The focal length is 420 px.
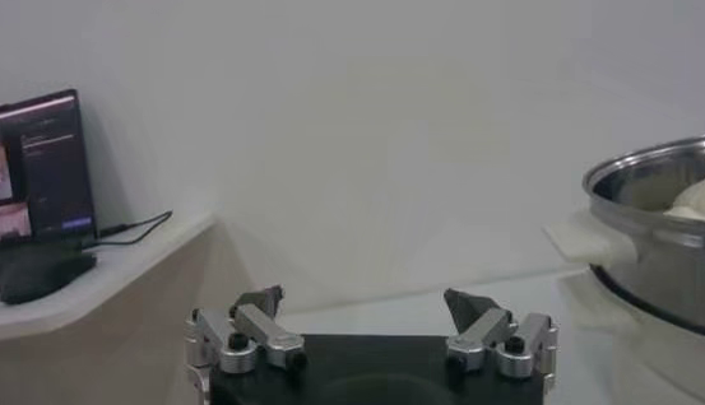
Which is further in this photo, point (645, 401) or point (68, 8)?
point (68, 8)

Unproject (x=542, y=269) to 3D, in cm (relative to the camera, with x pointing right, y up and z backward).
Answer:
(30.5, -10.7, -67.5)

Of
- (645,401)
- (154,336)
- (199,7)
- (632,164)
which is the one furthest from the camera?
(154,336)

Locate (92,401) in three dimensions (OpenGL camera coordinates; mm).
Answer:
(-511, -391, -820)

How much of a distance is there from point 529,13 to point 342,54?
10.94 inches

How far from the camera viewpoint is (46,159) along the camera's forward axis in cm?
66.8

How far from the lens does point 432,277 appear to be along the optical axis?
27.49 inches

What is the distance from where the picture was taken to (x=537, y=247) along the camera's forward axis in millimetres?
670

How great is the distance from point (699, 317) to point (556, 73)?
0.45 m

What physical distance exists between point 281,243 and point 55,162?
387mm

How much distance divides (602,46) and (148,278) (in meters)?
0.82

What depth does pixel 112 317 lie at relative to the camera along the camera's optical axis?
0.77 meters

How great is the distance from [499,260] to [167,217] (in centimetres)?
55.0

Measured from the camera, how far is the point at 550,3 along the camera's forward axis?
0.59 m

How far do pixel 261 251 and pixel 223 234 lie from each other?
72mm

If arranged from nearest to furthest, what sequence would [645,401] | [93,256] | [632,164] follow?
1. [645,401]
2. [632,164]
3. [93,256]

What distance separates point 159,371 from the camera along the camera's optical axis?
2.588ft

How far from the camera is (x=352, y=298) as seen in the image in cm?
72.0

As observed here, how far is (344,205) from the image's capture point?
68.6 centimetres

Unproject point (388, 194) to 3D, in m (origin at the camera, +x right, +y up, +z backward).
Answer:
(0.057, 0.014, -0.676)

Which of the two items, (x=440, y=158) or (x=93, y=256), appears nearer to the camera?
(x=93, y=256)

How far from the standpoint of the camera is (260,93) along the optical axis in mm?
659

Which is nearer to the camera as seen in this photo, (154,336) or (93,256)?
(93,256)
